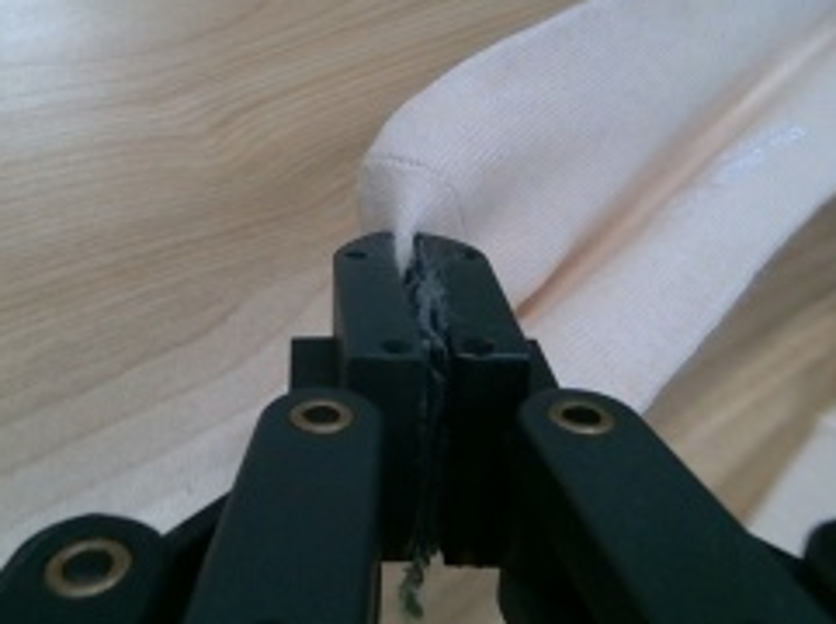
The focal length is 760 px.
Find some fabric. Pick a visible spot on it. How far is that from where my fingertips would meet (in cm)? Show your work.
Where the fingertips would meet: pixel (394, 338), depth: about 11.4 cm
Fabric: pixel (640, 140), depth: about 13.9 cm
Ahead = object depth - fingertip depth = 13.9 - 11.4 = 2.5 cm
Right of the fingertips: about 4.8 cm
Down from the fingertips: about -3.5 cm
Total distance = sqrt(ahead^2 + right^2 + down^2) = sqrt(2.5^2 + 4.8^2 + (-3.5)^2) = 6.4 cm
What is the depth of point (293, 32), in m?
0.22
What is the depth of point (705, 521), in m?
0.06
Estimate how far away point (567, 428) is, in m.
0.07
